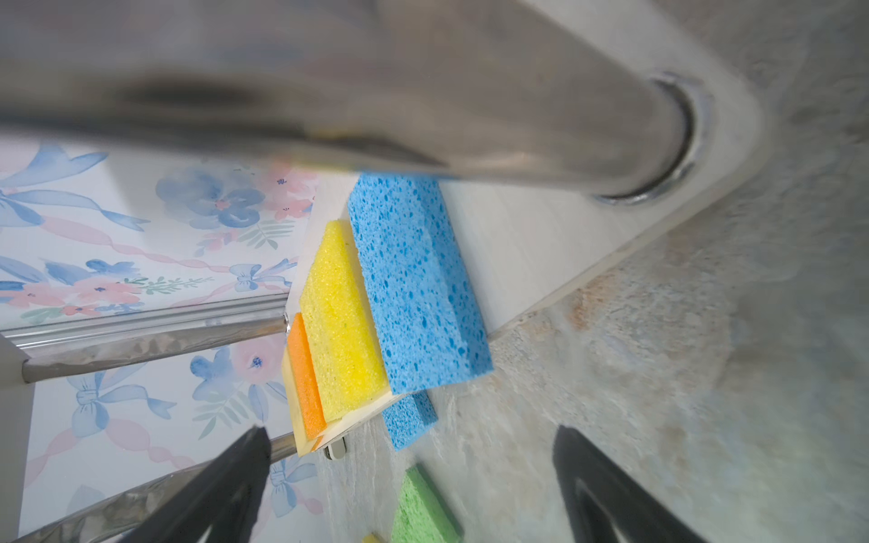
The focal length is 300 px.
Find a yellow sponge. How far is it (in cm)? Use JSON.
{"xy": [336, 311], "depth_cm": 22.2}
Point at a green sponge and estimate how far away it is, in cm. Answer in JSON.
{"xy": [423, 525], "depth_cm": 27.3}
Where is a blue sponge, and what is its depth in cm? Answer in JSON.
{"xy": [421, 295], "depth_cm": 14.1}
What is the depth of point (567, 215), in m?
0.10
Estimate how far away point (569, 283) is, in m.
0.10
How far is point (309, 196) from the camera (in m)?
0.51
